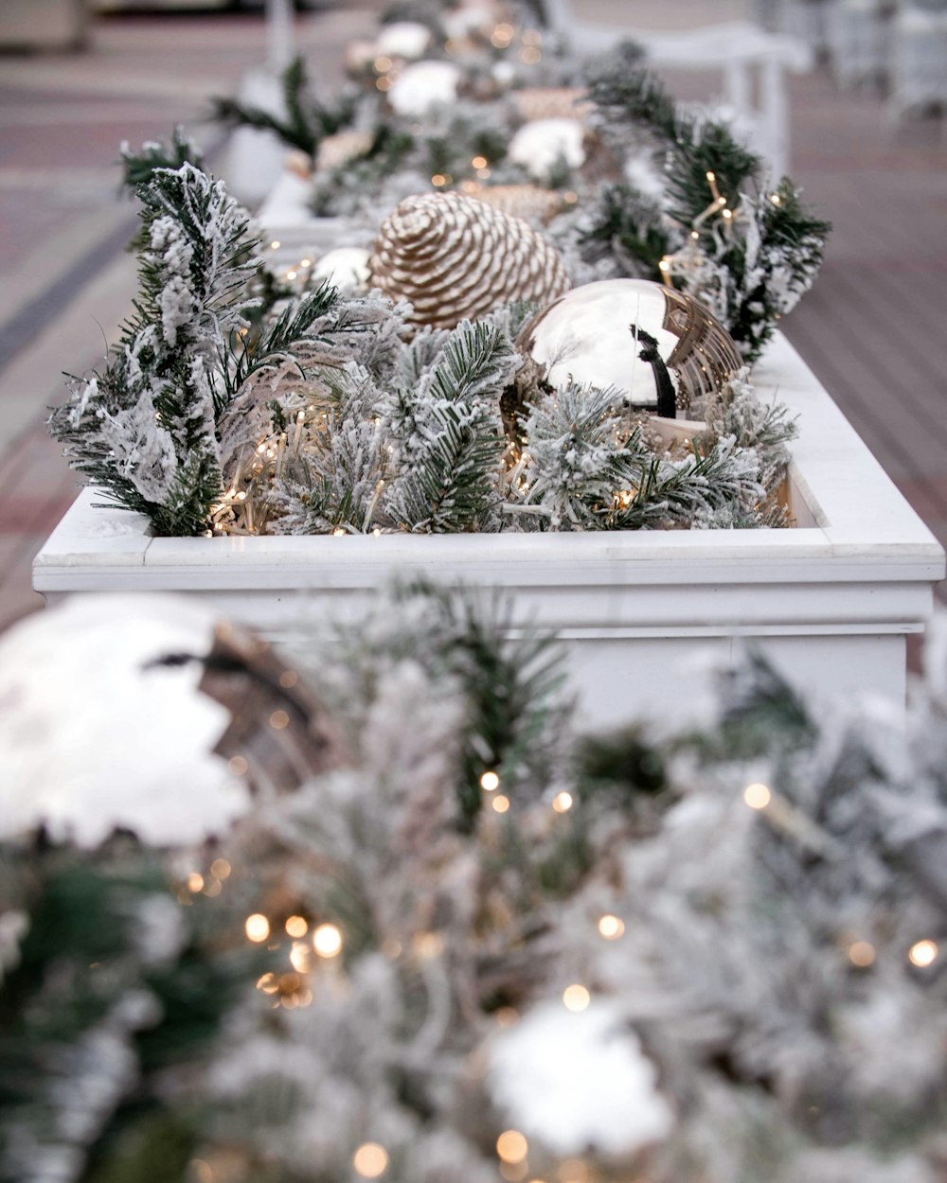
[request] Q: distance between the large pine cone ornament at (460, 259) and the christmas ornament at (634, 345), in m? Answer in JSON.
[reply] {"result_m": 0.22}
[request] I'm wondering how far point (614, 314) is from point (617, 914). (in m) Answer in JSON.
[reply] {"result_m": 0.65}
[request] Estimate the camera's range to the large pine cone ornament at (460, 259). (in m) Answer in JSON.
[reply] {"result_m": 1.67}
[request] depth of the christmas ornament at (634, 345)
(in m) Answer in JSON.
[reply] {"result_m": 1.51}
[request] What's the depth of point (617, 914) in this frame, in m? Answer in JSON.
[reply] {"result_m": 0.97}
